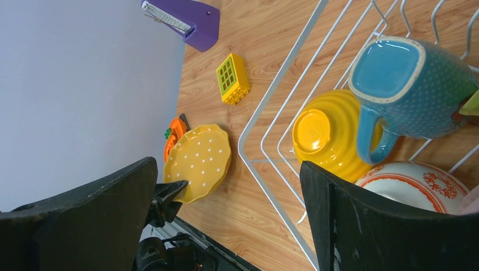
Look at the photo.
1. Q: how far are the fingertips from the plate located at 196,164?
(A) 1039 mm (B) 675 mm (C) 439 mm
C
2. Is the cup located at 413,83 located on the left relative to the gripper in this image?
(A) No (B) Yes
A
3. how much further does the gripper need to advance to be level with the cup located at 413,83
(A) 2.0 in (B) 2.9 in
A
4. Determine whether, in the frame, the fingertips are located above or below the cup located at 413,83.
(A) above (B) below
B
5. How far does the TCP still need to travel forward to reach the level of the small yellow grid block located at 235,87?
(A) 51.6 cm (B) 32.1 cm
B
